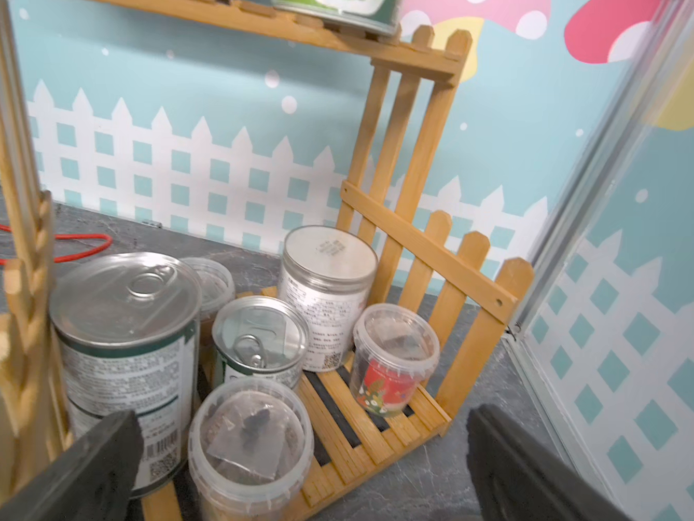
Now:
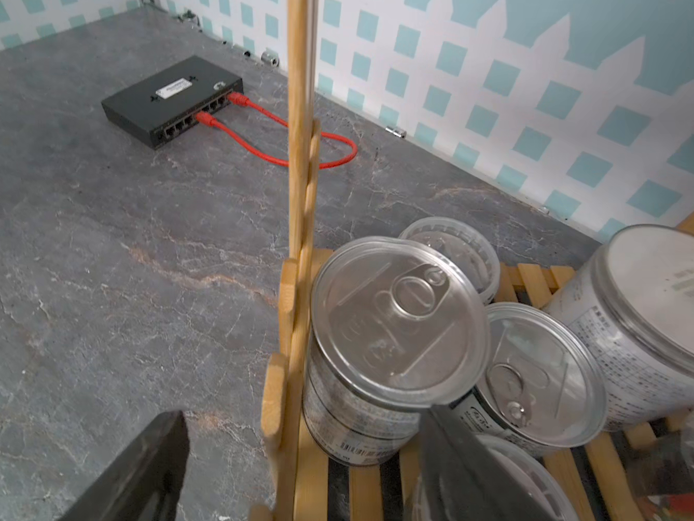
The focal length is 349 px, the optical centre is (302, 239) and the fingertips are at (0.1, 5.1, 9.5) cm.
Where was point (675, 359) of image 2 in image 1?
[329, 287]
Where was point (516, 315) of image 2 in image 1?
[246, 304]
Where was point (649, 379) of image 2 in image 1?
[326, 308]
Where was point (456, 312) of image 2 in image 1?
[181, 283]
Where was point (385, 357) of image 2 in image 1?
[127, 325]
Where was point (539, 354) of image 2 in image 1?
[267, 323]
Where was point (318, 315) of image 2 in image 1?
[59, 315]
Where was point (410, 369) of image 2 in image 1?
[148, 324]
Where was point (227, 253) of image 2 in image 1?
out of view
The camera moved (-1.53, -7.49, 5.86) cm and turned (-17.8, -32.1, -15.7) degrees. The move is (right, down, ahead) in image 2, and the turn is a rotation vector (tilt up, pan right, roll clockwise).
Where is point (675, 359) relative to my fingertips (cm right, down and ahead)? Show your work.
In image 1: (329, 287)
Lens distortion: small
With the camera's turn undone = (329, 287) rotated by (17.8, 32.1, 15.7) degrees = (557, 213)
Shift in y = 213 − 359 = -146 px
Pixels from centre = 213 − 239 = -26 px
Depth = (focal length × move down − pixels from centre × move ahead) / shift = (349 × (-7.49) − (-26) × 5.86) / (-146) = (-2614.01 − (-152.36)) / (-146) = -2461.65 / (-146) = 16.9 cm
Right of the camera ≈ 18.1 cm
Down from the camera ≈ 5.4 cm
Offset = (right, down, depth) − fingertips = (18.1, 5.4, 16.9) − (0.1, 5.1, 9.5) = (18.0, 0.3, 7.4) cm
Is that point where the fingertips would close? no
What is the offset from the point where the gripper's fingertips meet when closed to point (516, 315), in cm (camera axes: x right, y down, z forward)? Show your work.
In image 1: (246, 304)
Lens distortion: small
With the camera's turn undone = (246, 304) rotated by (17.8, 32.1, 15.7) degrees = (448, 204)
Shift in y = 204 − 315 = -111 px
Pixels from centre = 204 − 239 = -35 px
Depth = (focal length × move down − pixels from centre × move ahead) / shift = (349 × (-7.49) − (-35) × 5.86) / (-111) = (-2614.01 − (-205.1)) / (-111) = -2408.91 / (-111) = 21.7 cm
Right of the camera ≈ 13.4 cm
Down from the camera ≈ 4.4 cm
Offset = (right, down, depth) − fingertips = (13.4, 4.4, 21.7) − (0.1, 5.1, 9.5) = (13.3, -0.7, 12.2) cm
Is that point where the fingertips would close? no
